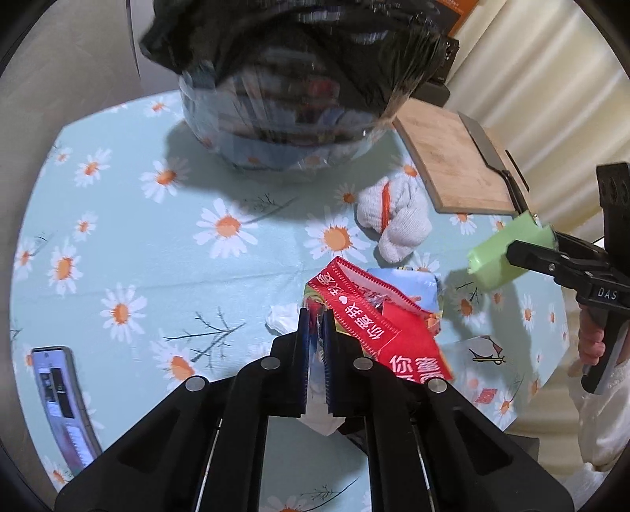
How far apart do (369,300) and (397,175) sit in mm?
196

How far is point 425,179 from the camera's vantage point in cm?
29.5

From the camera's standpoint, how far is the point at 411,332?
15.4cm

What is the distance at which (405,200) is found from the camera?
0.211 metres

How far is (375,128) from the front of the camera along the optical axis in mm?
183

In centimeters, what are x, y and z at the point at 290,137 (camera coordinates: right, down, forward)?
(-1.8, -8.9, 16.7)

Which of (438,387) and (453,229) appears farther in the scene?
(453,229)

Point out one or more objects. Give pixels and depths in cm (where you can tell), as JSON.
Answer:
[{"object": "green cup", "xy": [500, 256], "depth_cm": 15.0}, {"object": "table", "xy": [117, 252], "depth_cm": 17.8}, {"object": "blue pouch", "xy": [425, 287], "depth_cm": 20.1}, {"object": "black bag", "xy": [299, 63], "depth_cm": 10.4}, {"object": "crinkled snack wrapper", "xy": [315, 310]}, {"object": "red packet", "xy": [377, 327], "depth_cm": 15.2}]

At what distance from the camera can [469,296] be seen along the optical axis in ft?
0.827

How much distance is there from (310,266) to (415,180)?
0.635 feet

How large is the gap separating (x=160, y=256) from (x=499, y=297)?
1.349 feet

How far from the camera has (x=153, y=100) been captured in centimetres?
25.4

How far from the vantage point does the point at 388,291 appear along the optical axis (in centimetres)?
16.8

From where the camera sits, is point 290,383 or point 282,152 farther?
point 282,152

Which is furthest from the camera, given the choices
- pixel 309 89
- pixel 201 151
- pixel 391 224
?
pixel 201 151

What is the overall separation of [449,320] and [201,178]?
0.308m

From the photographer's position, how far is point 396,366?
0.434 ft

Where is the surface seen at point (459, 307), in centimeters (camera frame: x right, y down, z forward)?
(16.9, 6.0, 24.3)
